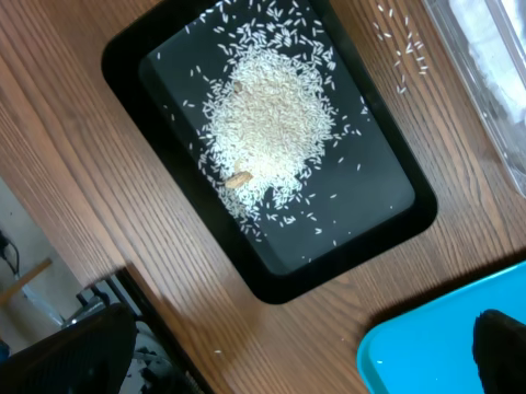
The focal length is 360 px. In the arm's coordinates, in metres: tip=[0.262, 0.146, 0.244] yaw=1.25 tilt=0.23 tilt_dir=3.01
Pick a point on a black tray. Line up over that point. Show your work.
Black tray: pixel (381, 209)
Spot straight below the gripper: (317, 173)
Offset right in the picture ≈ 0.063 m
Offset up in the picture ≈ -0.035 m
Picture right, in the arm's axes = (cos(yaw), sin(yaw)) = (cos(1.25), sin(1.25)) = (0.315, 0.949)
Picture up, in the arm's axes = (-sin(yaw), cos(yaw)) = (-0.949, 0.315)
Move = offset right * picture right + offset up * picture up = 0.063 * (0.315, 0.949) + (-0.035) * (-0.949, 0.315) = (0.053, 0.049) m
New position = tip + move = (0.262, 0.146) + (0.053, 0.049) = (0.315, 0.195) m
Length of the move = sqrt(0.053^2 + 0.049^2) = 0.072 m
Lined up before the move (within 0.02 m)? 0.072 >= 0.02, so no
